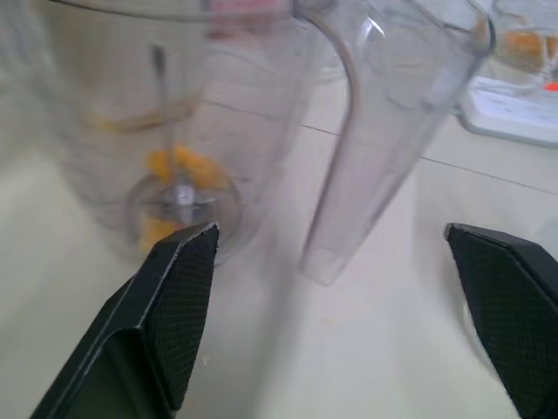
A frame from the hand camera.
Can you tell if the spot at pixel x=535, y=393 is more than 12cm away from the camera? No.
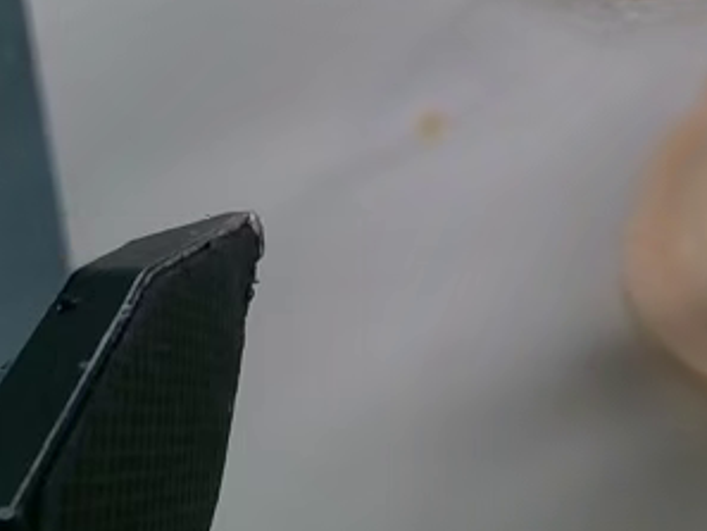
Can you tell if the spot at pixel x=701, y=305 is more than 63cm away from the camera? No.
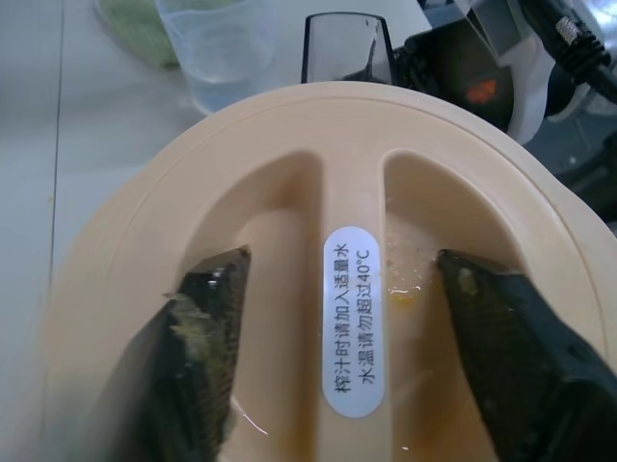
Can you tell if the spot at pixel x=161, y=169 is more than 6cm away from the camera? Yes.
